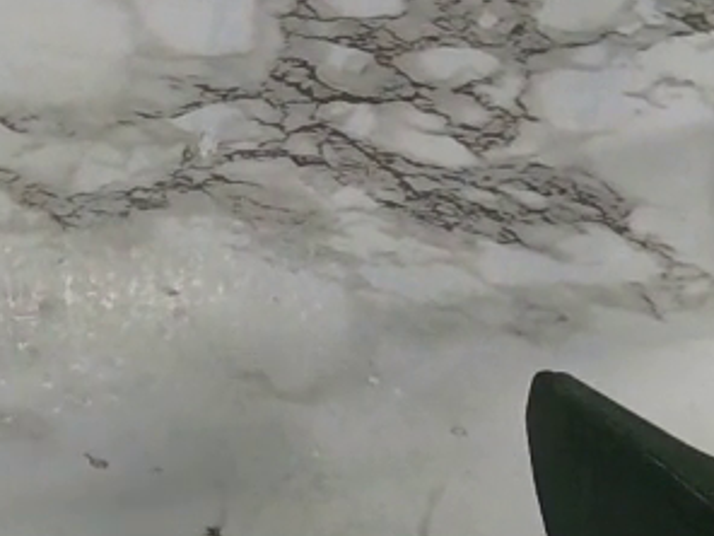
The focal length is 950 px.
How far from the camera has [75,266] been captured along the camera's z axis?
0.229 metres

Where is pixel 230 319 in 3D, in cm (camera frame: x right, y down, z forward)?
(-3.2, 1.3, 23.4)

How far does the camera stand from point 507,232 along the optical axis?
24.8 centimetres

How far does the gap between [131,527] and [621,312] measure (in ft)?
0.446

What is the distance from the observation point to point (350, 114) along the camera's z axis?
0.244 metres

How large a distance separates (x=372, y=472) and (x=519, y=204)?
79 millimetres

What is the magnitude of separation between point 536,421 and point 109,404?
11.8cm

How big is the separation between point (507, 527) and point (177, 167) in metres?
0.123

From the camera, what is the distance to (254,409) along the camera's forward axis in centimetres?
23.3

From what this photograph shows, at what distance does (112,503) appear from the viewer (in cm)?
22.6

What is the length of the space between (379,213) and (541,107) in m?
0.052

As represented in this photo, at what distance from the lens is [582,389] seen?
0.456 feet

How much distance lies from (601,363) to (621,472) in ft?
0.465

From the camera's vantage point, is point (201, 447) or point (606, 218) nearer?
point (201, 447)

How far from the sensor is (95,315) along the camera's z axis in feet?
0.750

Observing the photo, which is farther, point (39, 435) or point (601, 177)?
point (601, 177)

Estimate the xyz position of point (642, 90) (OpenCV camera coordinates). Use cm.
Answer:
(7.6, -4.7, 25.8)

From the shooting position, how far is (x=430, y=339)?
0.242 metres

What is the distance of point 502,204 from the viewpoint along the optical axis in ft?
0.816

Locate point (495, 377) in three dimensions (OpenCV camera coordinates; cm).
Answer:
(3.5, 2.8, 24.4)
